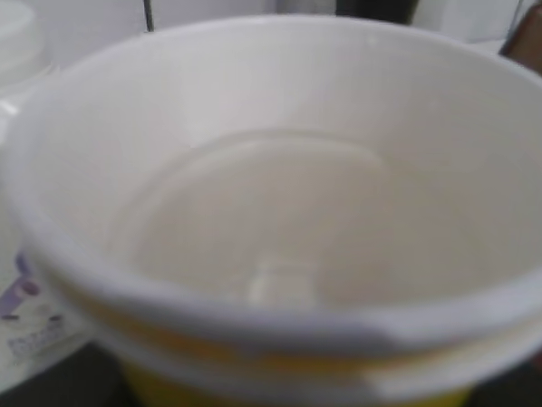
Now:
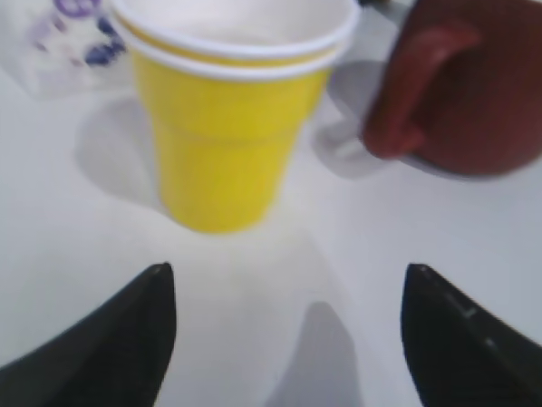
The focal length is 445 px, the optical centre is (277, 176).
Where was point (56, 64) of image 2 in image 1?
[35, 328]
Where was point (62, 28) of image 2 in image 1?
[39, 292]
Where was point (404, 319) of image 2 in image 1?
on the gripper
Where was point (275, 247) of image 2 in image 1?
out of view
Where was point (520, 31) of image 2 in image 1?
out of view
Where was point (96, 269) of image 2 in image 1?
out of view
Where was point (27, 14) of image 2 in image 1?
out of view
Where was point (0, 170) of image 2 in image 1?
out of view
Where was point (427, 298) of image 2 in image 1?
on the gripper
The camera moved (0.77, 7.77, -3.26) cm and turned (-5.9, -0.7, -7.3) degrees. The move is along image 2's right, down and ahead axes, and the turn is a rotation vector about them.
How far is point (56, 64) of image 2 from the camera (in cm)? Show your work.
In image 1: (35, 328)
Lens distortion: small
Without the rotation = (35, 328) rotated by (5.9, 0.7, 7.3) degrees = (34, 247)
Shift in y = 247 - 64 = 183 px
Pixels from centre = 247 - 176 = 71 px
Depth = (focal length · move down - pixels from centre · move ahead) / shift = (445 · 7.77 - 71 · (-3.26)) / 183 = (3457.65 - (-231.46)) / 183 = 3689.11 / 183 = 20.2 cm
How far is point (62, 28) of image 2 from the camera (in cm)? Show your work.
In image 1: (39, 292)
Lens distortion: small
Without the rotation = (39, 292) rotated by (5.9, 0.7, 7.3) degrees = (40, 214)
Shift in y = 214 - 28 = 186 px
Pixels from centre = 214 - 176 = 38 px
Depth = (focal length · move down - pixels from centre · move ahead) / shift = (445 · 7.77 - 38 · (-3.26)) / 186 = (3457.65 - (-123.88)) / 186 = 3581.53 / 186 = 19.3 cm
